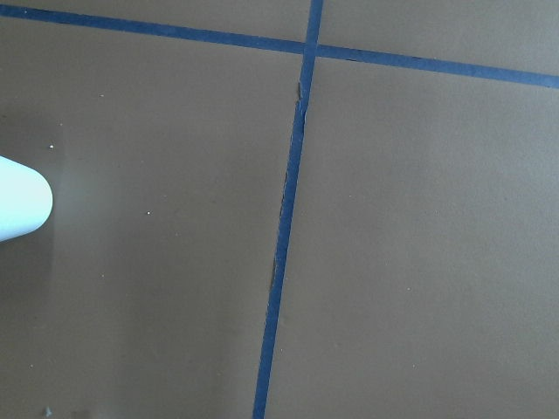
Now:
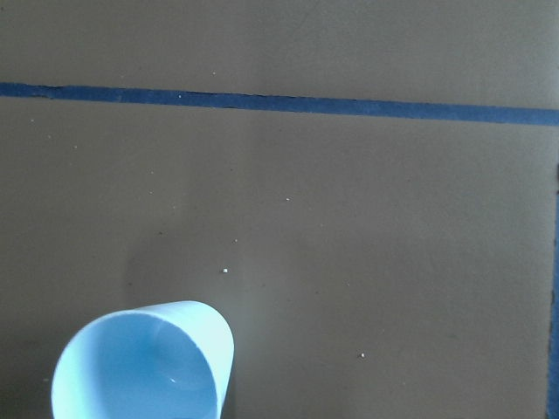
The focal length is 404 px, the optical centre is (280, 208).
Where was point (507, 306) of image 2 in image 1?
[254, 182]
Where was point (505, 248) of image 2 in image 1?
[256, 140]
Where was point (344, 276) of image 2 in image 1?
[139, 155]
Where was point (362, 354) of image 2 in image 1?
[148, 212]
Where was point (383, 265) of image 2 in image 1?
[169, 148]
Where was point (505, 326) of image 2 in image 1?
[251, 196]
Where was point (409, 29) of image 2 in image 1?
out of view
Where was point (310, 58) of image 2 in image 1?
out of view
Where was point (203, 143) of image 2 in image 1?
[41, 49]
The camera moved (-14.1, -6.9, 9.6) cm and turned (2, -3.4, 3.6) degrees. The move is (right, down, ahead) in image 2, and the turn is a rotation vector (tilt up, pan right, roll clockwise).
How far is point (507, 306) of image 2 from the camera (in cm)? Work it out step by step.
Match in image 1: (254, 182)
Lens distortion: small
With the camera's turn undone = (254, 182) rotated by (-2, 3.4, -3.6) degrees = (277, 197)
Disparity in x = 277 - 507 = -230 px
Pixels from centre = 277 - 280 = -3 px
Depth = (focal length * move right - pixels from centre * move ahead) / disparity = (404 * (-14.1) - (-3) * 9.6) / (-230) = (-5696.4 - (-28.8)) / (-230) = -5667.6 / (-230) = 24.6 cm
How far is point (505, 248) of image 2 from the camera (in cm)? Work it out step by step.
Match in image 1: (256, 140)
Lens distortion: small
With the camera's turn undone = (256, 140) rotated by (-2, 3.4, -3.6) degrees = (276, 155)
Disparity in x = 276 - 505 = -229 px
Pixels from centre = 276 - 280 = -4 px
Depth = (focal length * move right - pixels from centre * move ahead) / disparity = (404 * (-14.1) - (-4) * 9.6) / (-229) = (-5696.4 - (-38.4)) / (-229) = -5658 / (-229) = 24.7 cm
